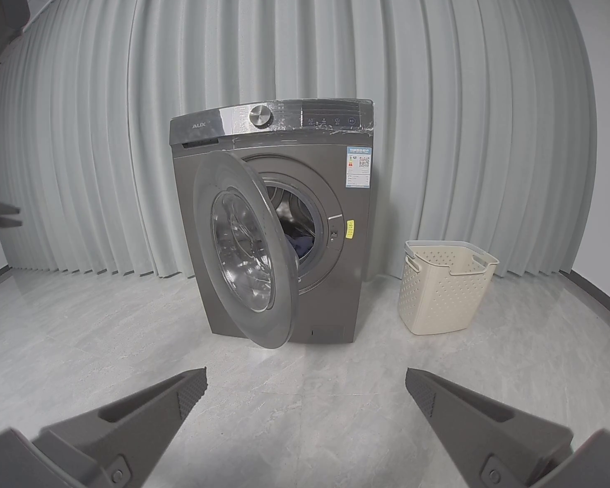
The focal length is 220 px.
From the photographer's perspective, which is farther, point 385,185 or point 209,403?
point 385,185

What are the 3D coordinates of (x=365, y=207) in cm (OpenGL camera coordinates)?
(17.2, 10.6, -59.9)

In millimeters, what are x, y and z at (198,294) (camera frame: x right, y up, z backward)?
(-618, -287, -1148)

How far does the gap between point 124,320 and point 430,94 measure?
1.988 metres

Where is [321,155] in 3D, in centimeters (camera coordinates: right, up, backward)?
(4.4, 23.8, -55.7)

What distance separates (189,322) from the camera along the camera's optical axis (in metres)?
0.917

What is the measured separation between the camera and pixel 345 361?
72.2 cm

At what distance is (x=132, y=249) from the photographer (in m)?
1.251

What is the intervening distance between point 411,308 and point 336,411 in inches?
20.59

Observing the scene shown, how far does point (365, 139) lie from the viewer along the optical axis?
1.750 ft

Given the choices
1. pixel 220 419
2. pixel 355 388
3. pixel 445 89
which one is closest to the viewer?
pixel 220 419

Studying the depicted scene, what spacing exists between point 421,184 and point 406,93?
488 millimetres

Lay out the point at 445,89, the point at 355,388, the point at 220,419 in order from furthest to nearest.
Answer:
the point at 445,89, the point at 355,388, the point at 220,419

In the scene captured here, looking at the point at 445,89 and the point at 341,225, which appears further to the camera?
the point at 445,89

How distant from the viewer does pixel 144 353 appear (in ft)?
2.316

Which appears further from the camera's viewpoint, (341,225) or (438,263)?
(438,263)

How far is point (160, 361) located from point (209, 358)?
0.211 meters

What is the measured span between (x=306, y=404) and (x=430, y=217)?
3.734ft

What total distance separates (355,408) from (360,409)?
13 millimetres

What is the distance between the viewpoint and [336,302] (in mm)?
719

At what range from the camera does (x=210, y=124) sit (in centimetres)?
53.7

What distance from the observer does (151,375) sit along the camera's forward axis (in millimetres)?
611

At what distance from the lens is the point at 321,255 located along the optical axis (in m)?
0.664
